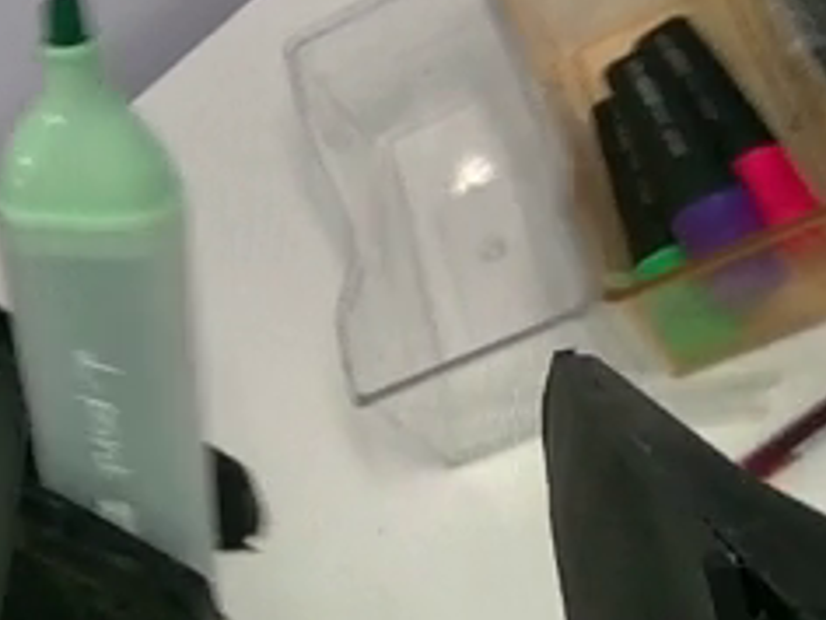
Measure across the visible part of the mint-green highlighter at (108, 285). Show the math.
Physical size ≈ 2.1 cm
Edge pixels: (13, 296), (187, 277)
Size in pixels = √((187 − 13)² + (296 − 277)²) = 175 px
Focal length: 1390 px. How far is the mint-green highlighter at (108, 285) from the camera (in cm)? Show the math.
Depth = focal length × physical size / size in pixels = 1390 × 2.1 / 175 = 16.7 cm
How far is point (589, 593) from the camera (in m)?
0.117
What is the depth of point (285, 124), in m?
0.576
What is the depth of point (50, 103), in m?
0.157
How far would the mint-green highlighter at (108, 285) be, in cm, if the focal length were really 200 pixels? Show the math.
Depth = focal length × physical size / size in pixels = 200 × 2.1 / 175 = 2.4 cm
